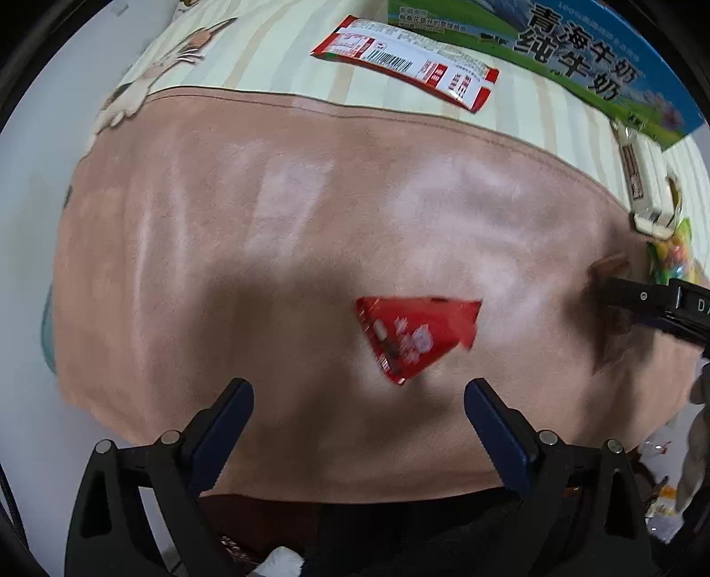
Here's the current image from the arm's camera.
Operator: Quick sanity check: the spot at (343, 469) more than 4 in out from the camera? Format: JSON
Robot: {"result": true}
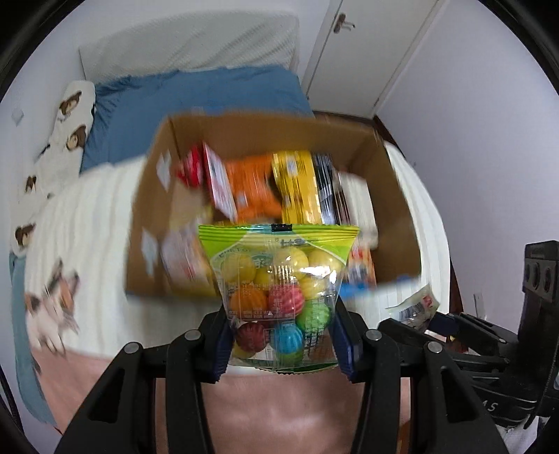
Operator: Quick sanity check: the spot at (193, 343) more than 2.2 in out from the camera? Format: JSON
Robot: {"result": true}
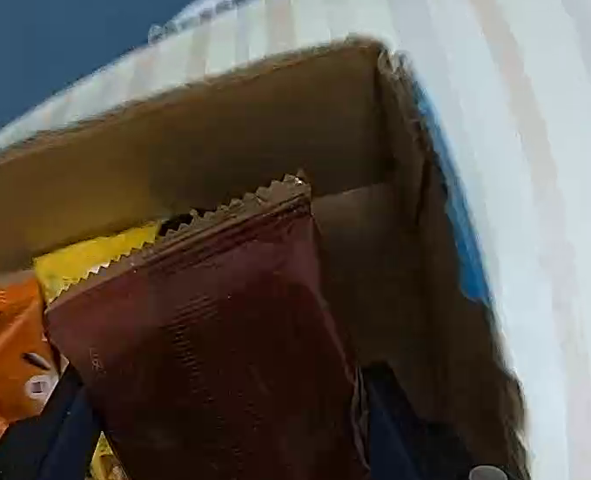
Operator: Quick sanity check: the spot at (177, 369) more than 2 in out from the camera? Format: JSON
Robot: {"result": true}
